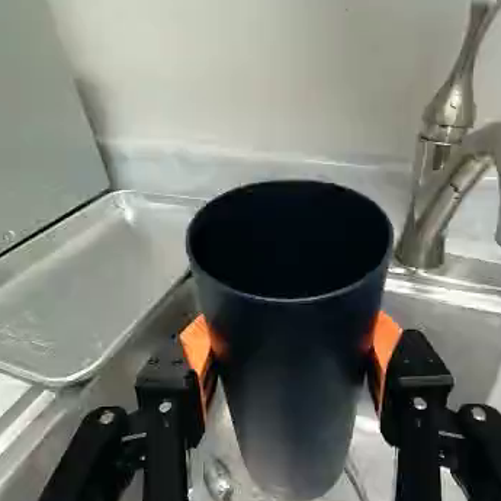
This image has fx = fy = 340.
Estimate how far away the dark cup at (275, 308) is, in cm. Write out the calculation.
True size ≈ 13.6 cm
Edge pixels: (245, 460), (301, 181)
Size in pixels = sqrt((301 - 245)^2 + (460 - 181)^2) = 285 px
Distance from the camera = focal length * true size / size in pixels = 340 * 13.6 / 285 = 16.2 cm
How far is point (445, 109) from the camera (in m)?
0.32
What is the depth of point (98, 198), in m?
0.54
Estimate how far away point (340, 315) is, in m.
0.11
